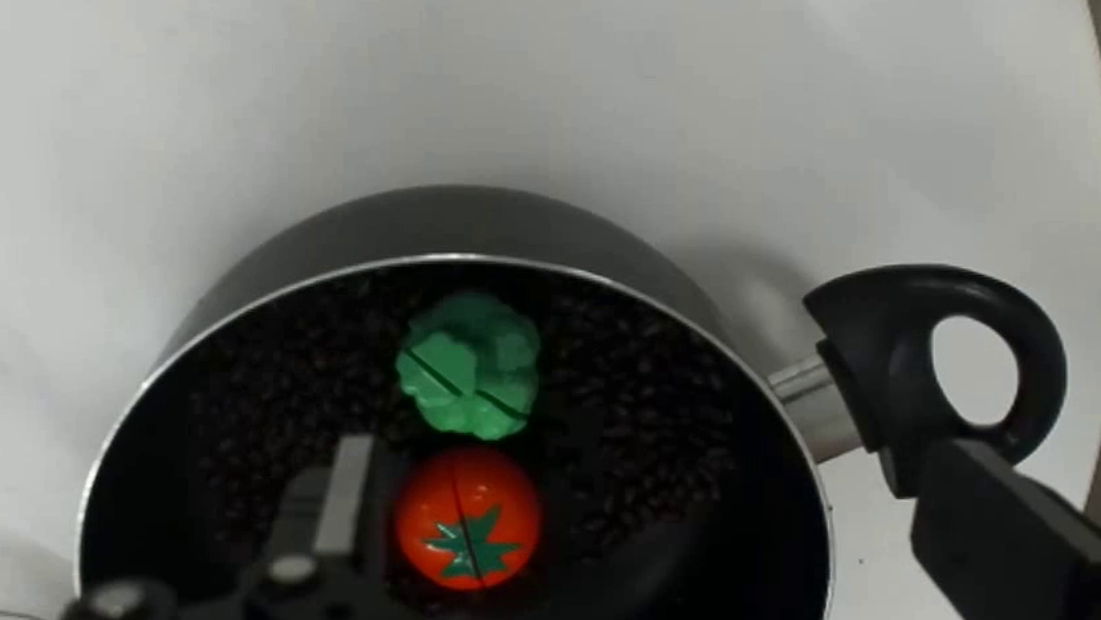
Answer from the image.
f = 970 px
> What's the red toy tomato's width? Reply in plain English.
The real-world width of the red toy tomato is close to 5.7cm.
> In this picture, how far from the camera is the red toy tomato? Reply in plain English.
Seen from the camera, the red toy tomato lies at a depth of 37.5cm.
